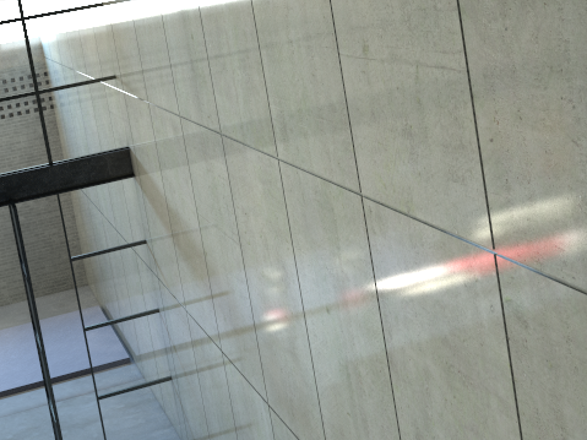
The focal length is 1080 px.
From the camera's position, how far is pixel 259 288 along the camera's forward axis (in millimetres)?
8496

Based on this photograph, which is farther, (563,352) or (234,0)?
(234,0)

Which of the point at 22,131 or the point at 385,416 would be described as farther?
the point at 22,131

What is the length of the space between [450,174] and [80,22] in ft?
28.0

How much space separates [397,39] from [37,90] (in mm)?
8228

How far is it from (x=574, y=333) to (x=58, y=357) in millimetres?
14074

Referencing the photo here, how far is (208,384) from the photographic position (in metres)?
11.4

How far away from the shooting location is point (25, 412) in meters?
15.6

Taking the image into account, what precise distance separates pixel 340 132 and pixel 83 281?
7699mm

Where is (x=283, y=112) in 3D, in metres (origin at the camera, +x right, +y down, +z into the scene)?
(-0.06, -0.69, 6.86)

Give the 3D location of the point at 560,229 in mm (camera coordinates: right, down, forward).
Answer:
(978, 28, 4083)

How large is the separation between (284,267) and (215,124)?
5.10ft

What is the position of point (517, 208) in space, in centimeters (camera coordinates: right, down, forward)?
(88, -5, 434)

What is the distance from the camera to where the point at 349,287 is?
6468 mm

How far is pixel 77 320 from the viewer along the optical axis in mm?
18909

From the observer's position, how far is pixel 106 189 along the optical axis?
1293cm

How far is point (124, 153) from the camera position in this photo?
12.9m

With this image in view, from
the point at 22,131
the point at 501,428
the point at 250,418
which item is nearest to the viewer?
the point at 501,428

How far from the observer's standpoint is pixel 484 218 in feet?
15.2

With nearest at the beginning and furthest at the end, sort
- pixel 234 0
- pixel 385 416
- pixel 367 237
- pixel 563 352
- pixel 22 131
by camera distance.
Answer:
pixel 563 352 → pixel 367 237 → pixel 385 416 → pixel 234 0 → pixel 22 131

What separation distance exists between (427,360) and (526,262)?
1.36 metres

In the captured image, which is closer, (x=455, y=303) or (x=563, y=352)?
(x=563, y=352)

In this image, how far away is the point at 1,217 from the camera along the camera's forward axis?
802 inches
